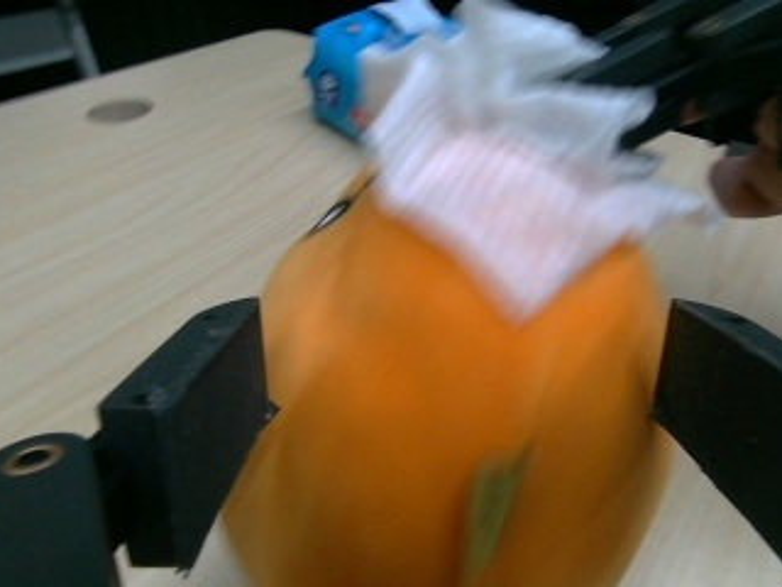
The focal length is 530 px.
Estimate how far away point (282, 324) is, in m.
0.101
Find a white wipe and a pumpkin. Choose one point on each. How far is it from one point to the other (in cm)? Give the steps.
White wipe: at (507, 177), depth ≈ 11.3 cm
Pumpkin: at (455, 465), depth ≈ 9.9 cm
Difference across the image ≈ 5.8 cm
Depth difference = 11.3 - 9.9 = 1.4 cm
Total distance = √(difference across the image² + depth difference²) = √(5.8² + 1.4²) = 6.0 cm
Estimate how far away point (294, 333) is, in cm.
9.7
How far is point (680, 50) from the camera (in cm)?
12.2
